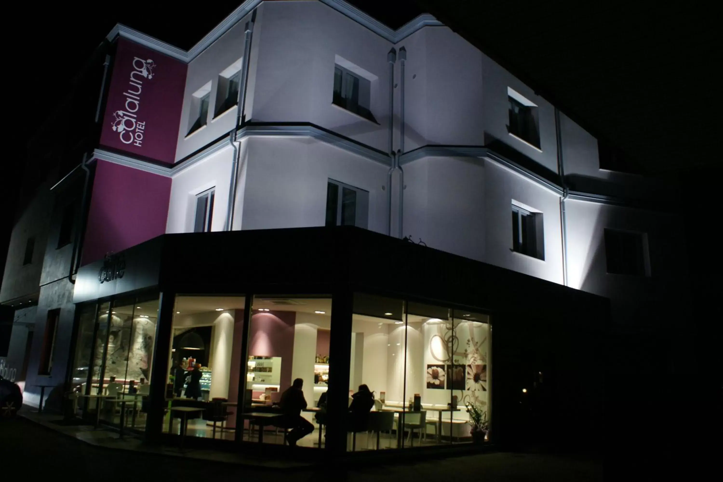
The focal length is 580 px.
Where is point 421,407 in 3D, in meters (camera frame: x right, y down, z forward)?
(1.28, 3.58, 12.45)

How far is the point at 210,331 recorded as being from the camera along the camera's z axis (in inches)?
487

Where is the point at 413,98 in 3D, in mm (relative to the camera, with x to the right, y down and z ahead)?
(1414, -3847, 15594)

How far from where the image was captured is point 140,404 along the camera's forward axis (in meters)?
12.8

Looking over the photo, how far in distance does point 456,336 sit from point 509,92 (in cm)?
764

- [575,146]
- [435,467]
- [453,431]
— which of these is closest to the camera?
[435,467]

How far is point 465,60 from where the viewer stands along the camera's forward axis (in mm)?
15578

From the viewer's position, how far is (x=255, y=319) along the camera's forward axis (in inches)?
468

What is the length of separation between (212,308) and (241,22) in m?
7.76

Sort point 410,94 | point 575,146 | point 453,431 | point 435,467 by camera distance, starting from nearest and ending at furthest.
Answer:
1. point 435,467
2. point 453,431
3. point 410,94
4. point 575,146

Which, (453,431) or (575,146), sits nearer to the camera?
(453,431)

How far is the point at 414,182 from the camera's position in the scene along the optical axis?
15.0m

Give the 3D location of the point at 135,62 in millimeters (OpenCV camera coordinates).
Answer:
(-6666, -5252, 17031)

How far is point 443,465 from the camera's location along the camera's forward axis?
11055mm

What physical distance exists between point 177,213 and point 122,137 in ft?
9.33

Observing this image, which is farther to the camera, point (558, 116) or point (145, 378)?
point (558, 116)

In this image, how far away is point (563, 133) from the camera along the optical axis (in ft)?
60.4

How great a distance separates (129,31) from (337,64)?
6.74 m

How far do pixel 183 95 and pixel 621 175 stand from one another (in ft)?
46.4

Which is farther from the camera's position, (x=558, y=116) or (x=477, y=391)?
(x=558, y=116)

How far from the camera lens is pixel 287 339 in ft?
39.7

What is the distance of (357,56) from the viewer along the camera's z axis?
1523 cm

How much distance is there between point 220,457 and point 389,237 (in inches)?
202
